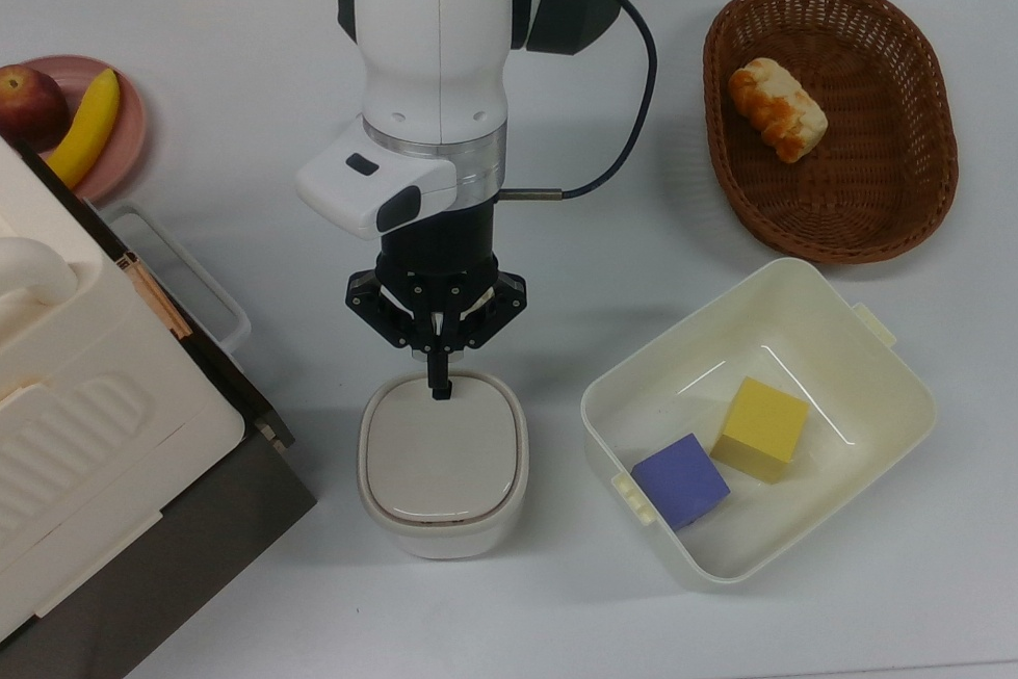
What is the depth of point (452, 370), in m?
0.69
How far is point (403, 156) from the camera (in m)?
0.53
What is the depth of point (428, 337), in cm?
66.5
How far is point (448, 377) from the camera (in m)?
0.70
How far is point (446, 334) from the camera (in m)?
0.66
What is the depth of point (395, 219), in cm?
53.2
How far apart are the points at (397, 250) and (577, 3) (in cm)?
19.0
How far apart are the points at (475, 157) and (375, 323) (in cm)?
16.9
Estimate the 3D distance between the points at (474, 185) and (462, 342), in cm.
15.8
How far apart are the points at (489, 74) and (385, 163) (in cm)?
7.9
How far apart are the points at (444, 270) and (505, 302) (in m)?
0.07
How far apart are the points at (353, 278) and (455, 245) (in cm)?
10.4
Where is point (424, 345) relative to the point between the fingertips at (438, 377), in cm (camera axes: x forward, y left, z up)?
-4.0, 0.5, 2.6
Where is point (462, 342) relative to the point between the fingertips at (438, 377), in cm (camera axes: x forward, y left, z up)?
-3.2, -2.1, 2.8
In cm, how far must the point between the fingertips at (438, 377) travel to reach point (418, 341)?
5.3
